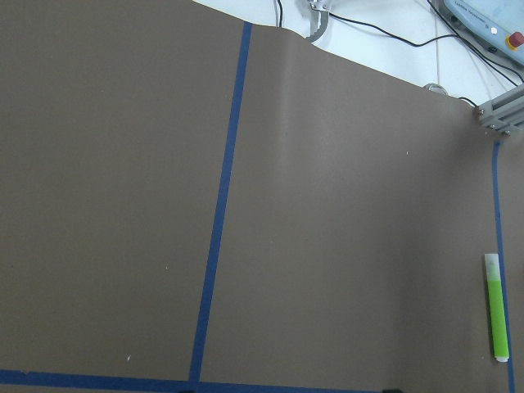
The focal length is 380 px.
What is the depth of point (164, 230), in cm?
36.3
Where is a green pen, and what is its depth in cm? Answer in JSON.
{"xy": [501, 351], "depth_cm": 47.2}
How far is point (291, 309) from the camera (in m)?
0.39
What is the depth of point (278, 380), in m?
0.37
